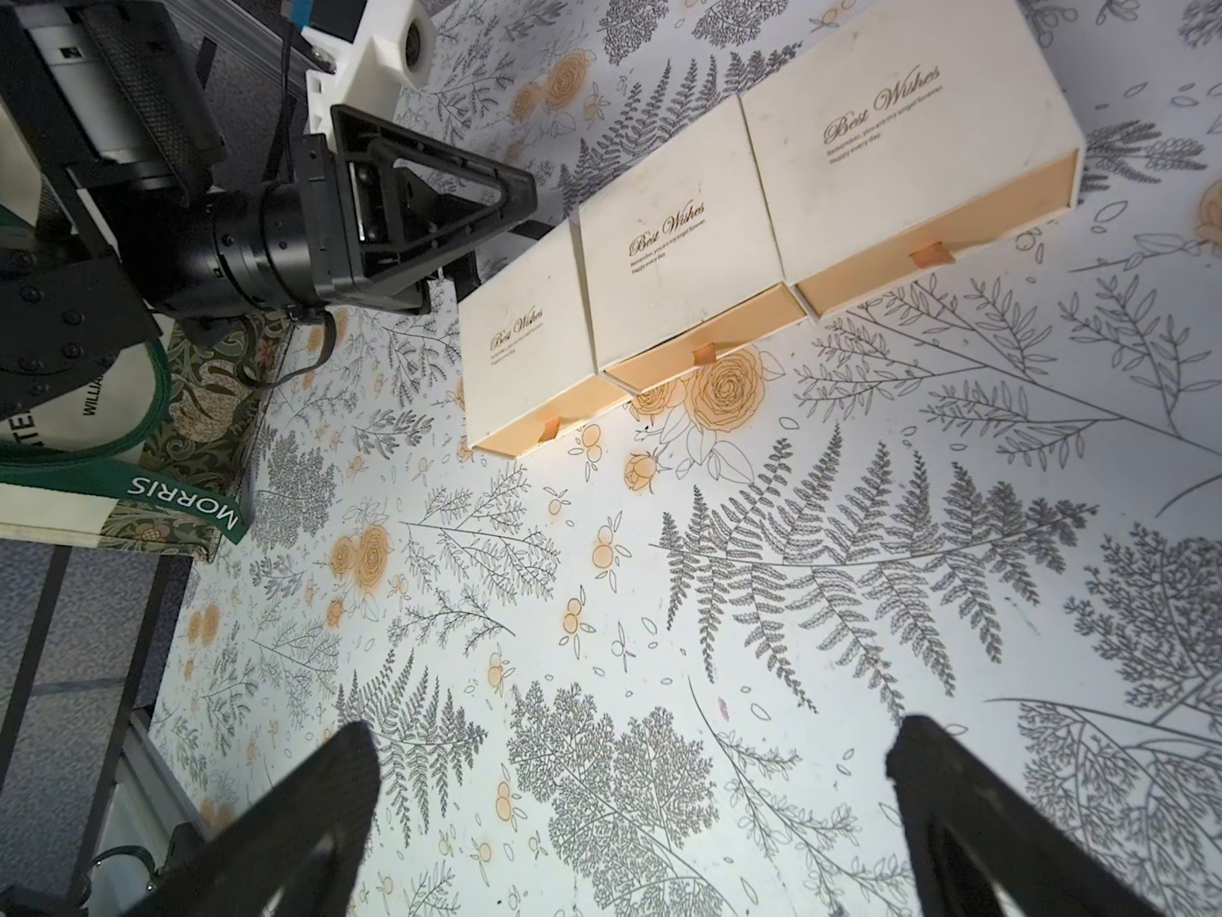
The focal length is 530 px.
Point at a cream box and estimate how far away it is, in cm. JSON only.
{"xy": [917, 138], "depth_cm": 18.1}
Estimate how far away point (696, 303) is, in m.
0.221
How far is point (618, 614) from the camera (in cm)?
25.8
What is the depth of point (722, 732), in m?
0.218
